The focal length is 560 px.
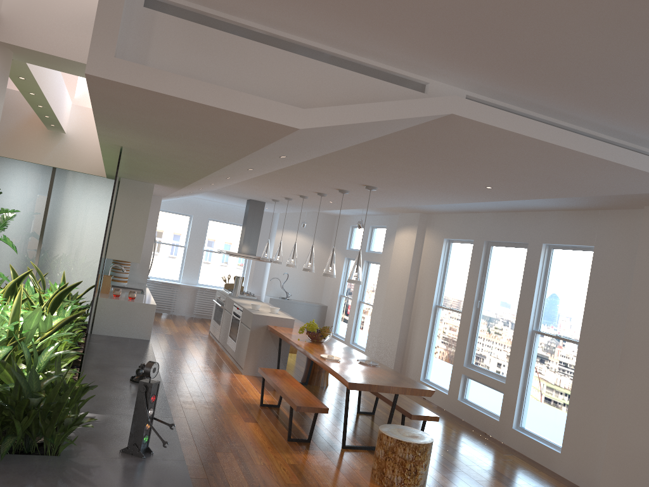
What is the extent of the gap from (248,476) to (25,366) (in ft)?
5.85

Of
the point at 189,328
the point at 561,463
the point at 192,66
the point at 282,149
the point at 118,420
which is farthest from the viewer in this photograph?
the point at 189,328

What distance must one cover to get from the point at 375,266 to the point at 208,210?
3.97 metres

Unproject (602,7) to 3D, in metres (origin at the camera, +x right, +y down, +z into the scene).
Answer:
(0.92, -0.78, 1.86)

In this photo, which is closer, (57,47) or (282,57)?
(282,57)

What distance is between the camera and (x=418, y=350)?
8473 millimetres

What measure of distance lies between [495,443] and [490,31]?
5.38 metres

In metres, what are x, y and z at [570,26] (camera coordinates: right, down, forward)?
(0.89, -0.78, 2.03)

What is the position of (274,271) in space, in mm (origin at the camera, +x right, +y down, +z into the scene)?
(-1089, 610, 12147)

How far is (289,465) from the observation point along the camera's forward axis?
183 inches

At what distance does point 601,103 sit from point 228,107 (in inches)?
70.8

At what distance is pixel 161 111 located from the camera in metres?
2.59

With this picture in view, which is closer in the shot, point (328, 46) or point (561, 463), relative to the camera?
point (328, 46)

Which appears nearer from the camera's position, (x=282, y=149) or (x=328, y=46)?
(x=328, y=46)

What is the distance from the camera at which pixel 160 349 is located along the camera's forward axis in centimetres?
828

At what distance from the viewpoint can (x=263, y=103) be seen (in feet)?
7.83

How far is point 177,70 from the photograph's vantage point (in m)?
2.39

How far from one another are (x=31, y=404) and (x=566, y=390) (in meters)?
4.99

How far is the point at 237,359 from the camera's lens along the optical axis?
314 inches

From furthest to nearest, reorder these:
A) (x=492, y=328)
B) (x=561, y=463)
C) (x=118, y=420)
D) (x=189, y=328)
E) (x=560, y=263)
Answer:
(x=189, y=328) > (x=492, y=328) > (x=560, y=263) > (x=561, y=463) > (x=118, y=420)

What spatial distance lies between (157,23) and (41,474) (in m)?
2.33

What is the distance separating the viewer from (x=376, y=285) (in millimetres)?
10156

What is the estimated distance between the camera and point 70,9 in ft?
10.3
